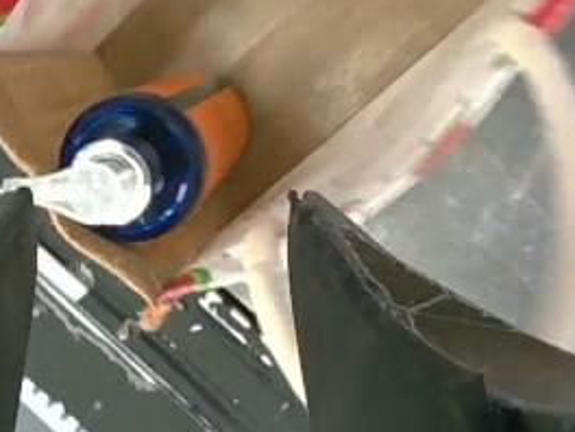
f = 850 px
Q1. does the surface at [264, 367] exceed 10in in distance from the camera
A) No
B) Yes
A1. B) Yes

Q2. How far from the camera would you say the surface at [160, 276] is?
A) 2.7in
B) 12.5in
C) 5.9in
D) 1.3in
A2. B) 12.5in

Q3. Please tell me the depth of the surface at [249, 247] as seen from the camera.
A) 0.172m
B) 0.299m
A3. B) 0.299m

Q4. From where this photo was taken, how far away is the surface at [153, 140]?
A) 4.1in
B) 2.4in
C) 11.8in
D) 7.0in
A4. C) 11.8in

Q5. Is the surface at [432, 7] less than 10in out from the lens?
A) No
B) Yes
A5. A) No

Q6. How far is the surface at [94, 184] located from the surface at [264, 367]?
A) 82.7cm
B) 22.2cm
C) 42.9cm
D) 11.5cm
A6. B) 22.2cm

